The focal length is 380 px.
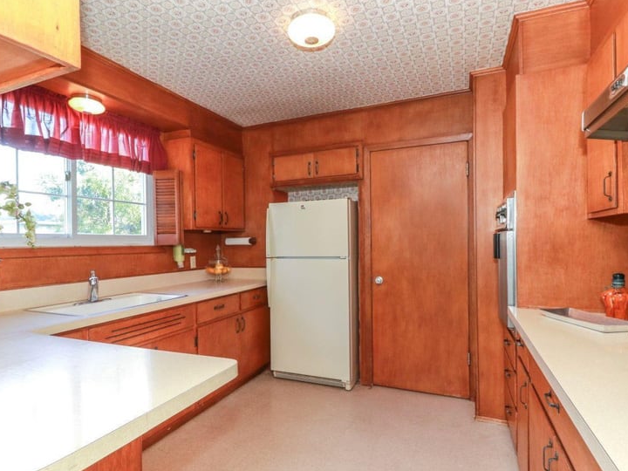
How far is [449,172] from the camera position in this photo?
299 cm

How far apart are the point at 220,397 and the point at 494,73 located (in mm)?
3035

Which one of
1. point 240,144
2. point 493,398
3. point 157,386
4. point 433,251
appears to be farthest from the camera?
point 240,144

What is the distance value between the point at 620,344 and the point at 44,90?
10.1 feet

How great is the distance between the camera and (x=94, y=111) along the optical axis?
7.66ft

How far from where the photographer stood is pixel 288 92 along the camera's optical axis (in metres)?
2.92

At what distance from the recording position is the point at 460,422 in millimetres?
2533

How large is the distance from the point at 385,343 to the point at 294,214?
1324 millimetres

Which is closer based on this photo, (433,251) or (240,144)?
(433,251)

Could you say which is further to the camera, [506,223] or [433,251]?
[433,251]

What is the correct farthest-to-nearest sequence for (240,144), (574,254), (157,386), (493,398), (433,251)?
(240,144), (433,251), (493,398), (574,254), (157,386)

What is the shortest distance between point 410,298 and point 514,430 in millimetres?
1183

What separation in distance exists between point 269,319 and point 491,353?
72.2 inches

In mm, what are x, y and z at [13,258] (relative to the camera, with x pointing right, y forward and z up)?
(-1671, 2023, -129)

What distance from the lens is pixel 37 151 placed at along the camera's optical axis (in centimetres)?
213

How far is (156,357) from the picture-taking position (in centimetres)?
106

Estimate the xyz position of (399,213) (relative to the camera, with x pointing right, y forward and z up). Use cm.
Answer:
(69, 312, 18)

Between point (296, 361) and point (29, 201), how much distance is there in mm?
2247

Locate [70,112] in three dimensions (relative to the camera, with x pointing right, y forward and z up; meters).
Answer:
(-1.54, 2.33, 0.78)

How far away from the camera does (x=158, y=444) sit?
2.23 m

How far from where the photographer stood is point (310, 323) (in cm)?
315

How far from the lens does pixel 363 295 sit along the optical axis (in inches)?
126

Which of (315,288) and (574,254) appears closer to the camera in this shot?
(574,254)
